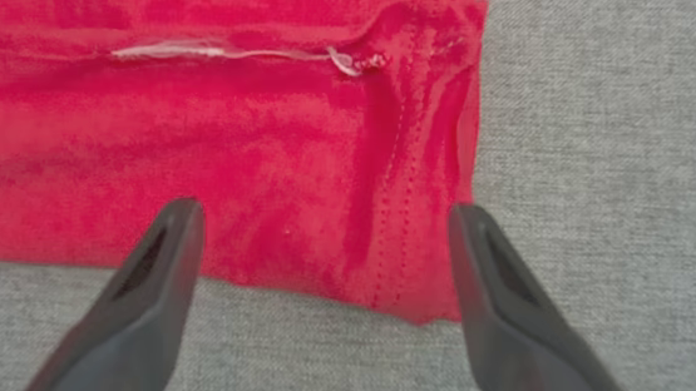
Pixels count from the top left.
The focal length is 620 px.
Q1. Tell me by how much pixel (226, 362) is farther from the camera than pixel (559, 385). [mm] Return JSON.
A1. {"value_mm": 75}

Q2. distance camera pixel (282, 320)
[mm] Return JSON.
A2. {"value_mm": 152}

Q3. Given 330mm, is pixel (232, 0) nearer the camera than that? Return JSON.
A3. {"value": true}

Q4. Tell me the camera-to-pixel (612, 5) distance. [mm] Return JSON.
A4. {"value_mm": 164}

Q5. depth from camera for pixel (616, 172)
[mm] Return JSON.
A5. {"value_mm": 155}

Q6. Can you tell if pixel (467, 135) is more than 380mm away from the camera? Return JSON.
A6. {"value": false}

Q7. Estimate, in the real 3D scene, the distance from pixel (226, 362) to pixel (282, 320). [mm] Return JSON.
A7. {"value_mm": 17}

